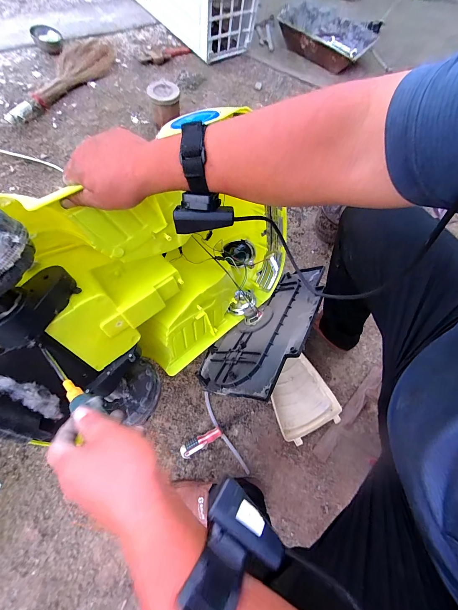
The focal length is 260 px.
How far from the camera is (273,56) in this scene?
131.8 cm

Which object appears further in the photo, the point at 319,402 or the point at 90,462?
the point at 319,402

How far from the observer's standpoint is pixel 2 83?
1.06 m

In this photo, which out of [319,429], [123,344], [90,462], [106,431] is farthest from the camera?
[319,429]

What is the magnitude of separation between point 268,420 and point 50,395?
527mm

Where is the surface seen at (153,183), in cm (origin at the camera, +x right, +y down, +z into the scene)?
(-8.3, -13.4, 28.4)

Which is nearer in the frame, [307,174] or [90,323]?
[307,174]

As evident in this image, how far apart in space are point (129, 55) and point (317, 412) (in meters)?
1.75

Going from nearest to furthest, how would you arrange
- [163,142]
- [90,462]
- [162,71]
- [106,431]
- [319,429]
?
[90,462] → [106,431] → [163,142] → [319,429] → [162,71]

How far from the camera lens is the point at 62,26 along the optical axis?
126.9cm

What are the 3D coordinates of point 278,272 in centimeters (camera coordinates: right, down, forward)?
(13.2, -8.6, 68.8)

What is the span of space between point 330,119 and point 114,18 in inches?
72.01

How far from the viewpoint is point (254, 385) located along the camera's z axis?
0.53 m

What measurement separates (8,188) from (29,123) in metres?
0.33

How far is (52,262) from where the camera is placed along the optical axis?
484 millimetres

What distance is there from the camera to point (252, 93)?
1.21 meters

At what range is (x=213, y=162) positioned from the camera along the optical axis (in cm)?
25.6

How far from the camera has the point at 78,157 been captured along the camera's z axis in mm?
283

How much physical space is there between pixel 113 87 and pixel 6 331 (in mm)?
1326

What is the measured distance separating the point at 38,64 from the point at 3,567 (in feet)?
5.75

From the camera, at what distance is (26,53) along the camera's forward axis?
3.726 ft

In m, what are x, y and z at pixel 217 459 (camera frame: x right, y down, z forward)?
(-0.030, 0.401, 0.666)

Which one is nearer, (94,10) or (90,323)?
(90,323)
